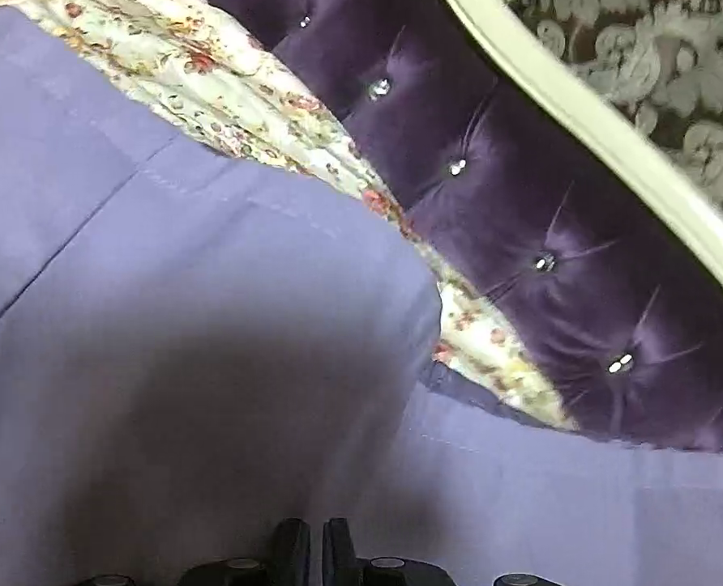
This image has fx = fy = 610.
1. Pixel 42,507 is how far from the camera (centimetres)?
9.2
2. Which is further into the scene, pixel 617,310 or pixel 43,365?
pixel 617,310
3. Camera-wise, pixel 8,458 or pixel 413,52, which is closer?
pixel 8,458
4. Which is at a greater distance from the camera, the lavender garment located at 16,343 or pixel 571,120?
pixel 571,120
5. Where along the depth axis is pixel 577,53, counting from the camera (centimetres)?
44.6
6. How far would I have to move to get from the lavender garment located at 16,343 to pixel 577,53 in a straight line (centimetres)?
47.1
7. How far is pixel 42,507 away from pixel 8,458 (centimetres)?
1.1
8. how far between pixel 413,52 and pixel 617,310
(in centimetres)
25.0
